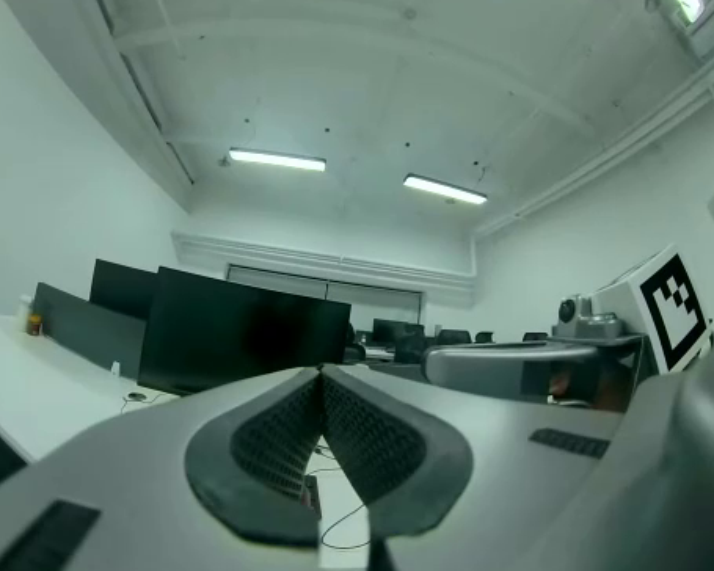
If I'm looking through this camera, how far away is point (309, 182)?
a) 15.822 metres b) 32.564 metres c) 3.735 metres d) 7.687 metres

c

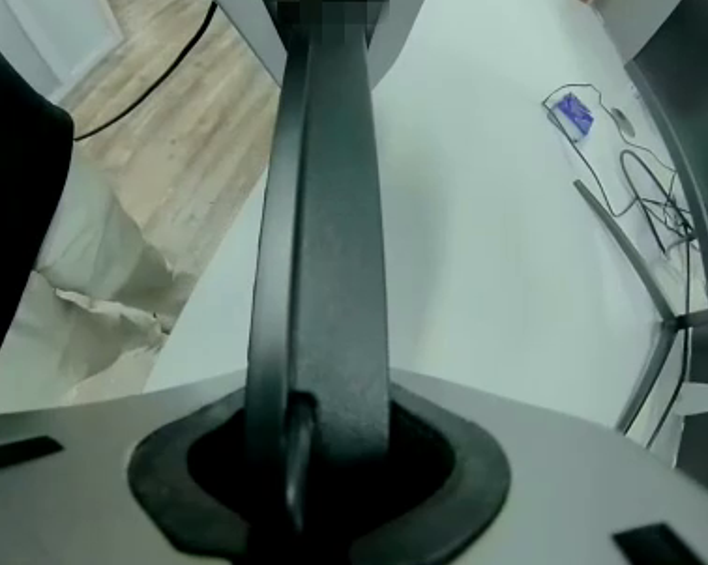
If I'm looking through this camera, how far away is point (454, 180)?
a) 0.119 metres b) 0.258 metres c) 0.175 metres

b

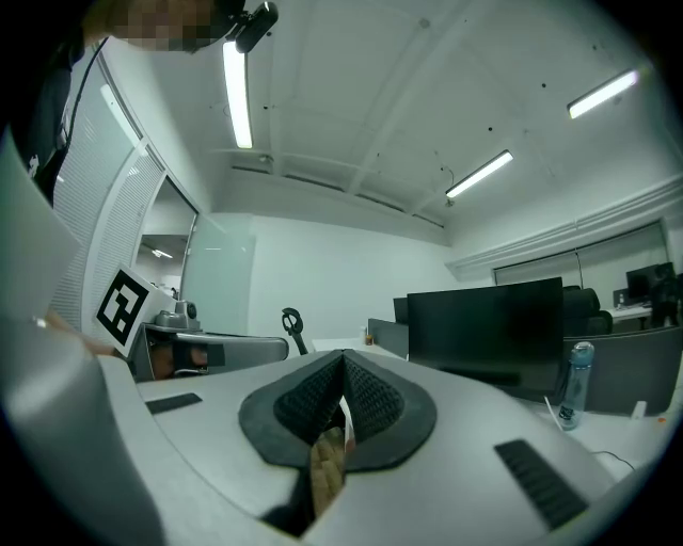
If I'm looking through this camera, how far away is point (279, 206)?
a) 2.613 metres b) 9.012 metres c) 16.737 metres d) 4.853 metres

a

